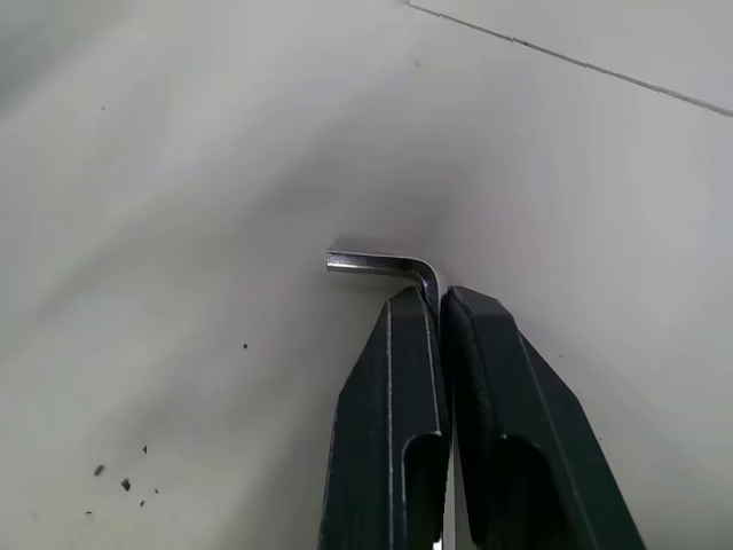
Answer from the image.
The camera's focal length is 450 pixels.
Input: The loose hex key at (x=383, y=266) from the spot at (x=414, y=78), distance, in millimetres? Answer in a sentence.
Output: The estimated distance from the spot at (x=414, y=78) to the loose hex key at (x=383, y=266) is 66 mm.
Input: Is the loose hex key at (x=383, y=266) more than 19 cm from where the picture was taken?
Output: no
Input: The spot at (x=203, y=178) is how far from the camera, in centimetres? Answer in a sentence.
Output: Along the camera's viewing axis, the spot at (x=203, y=178) is 12.2 cm out.
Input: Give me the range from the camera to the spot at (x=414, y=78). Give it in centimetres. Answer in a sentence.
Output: The spot at (x=414, y=78) sits 13.6 cm from the camera.
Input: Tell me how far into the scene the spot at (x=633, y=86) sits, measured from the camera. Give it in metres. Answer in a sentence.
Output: The spot at (x=633, y=86) lies at roughly 0.131 m from the camera.
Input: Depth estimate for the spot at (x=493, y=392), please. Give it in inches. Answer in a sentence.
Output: Seen from the camera, the spot at (x=493, y=392) lies at a depth of 2.5 in.
